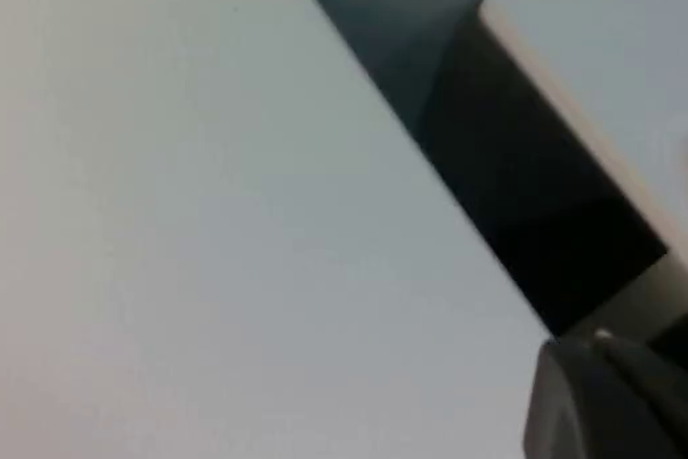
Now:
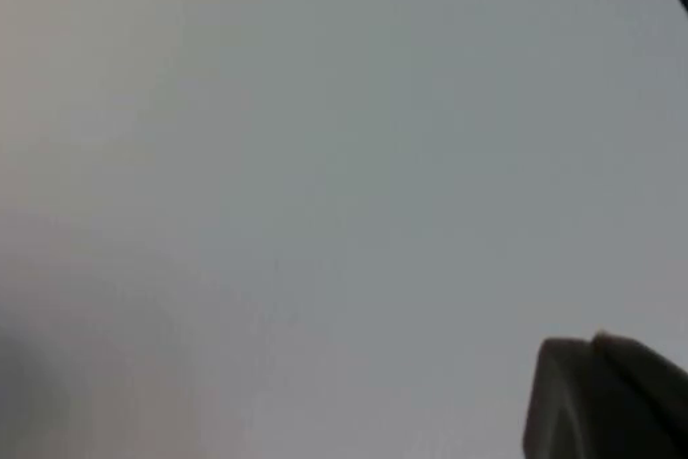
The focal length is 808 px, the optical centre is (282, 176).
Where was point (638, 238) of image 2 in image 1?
[342, 309]
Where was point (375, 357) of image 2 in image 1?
[120, 443]
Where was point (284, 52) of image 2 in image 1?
[28, 188]
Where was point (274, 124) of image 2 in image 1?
[21, 250]
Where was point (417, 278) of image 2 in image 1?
[156, 368]
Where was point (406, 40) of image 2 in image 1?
[140, 168]
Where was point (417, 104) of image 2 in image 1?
[151, 220]
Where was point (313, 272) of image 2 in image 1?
[60, 376]
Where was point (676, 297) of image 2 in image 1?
[376, 353]
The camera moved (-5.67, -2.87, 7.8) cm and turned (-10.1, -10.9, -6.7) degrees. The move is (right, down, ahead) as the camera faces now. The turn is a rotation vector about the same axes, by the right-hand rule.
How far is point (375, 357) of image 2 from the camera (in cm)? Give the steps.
Same point in image 1: (120, 443)
Lens distortion: small
Corrected for the turn = (120, 443) rotated by (10.1, 10.9, 6.7) degrees = (259, 278)
Shift in x = 259 - 375 = -116 px
Pixels from centre = 259 - 282 = -23 px
Depth = (focal length * move right - pixels from centre * move ahead) / shift = (808 * (-5.67) - (-23) * 7.8) / (-116) = (-4581.36 - (-179.4)) / (-116) = -4401.96 / (-116) = 37.9 cm
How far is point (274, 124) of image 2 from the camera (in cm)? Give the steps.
Same point in image 1: (21, 250)
Lens distortion: small
Corrected for the turn = (21, 250) rotated by (10.1, 10.9, 6.7) degrees = (184, 86)
Shift in x = 184 - 274 = -90 px
Pixels from centre = 184 - 282 = -98 px
Depth = (focal length * move right - pixels from centre * move ahead) / shift = (808 * (-5.67) - (-98) * 7.8) / (-90) = (-4581.36 - (-764.4)) / (-90) = -3816.96 / (-90) = 42.4 cm
